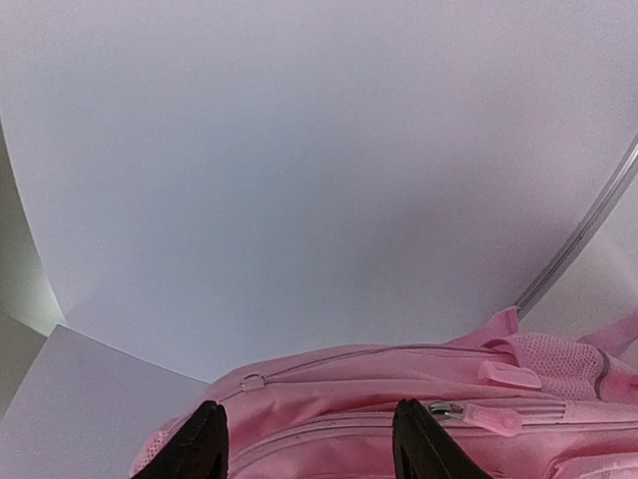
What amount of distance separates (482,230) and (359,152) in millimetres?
197

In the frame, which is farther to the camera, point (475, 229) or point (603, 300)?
point (475, 229)

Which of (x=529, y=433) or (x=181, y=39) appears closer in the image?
(x=529, y=433)

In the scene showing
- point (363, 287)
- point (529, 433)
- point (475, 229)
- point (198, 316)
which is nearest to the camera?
point (529, 433)

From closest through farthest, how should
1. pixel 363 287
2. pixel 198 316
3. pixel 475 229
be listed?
pixel 475 229 < pixel 363 287 < pixel 198 316

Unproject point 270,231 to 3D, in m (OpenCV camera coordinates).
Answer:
(-0.068, -0.011, 0.488)

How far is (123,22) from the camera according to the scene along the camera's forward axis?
31.5cm

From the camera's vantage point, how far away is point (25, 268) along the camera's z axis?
682 mm

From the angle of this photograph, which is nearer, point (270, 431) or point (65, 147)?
point (270, 431)

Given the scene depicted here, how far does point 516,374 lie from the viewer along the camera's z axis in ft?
0.529

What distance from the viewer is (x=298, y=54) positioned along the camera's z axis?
0.330 metres

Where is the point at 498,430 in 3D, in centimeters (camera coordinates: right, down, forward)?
(8.4, 8.9, 13.2)

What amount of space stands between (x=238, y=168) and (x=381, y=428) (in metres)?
0.363

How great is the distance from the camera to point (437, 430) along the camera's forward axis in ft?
0.241

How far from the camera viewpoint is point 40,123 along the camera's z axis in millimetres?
414

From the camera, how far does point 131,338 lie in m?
0.765

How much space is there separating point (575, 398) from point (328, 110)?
34.7cm

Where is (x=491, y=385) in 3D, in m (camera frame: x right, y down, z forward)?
(0.092, 0.077, 0.160)

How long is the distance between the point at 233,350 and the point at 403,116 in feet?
1.895

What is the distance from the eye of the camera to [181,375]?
0.846 meters

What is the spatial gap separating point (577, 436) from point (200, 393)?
0.879 metres

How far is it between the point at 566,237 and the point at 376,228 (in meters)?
0.279

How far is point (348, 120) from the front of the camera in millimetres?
371
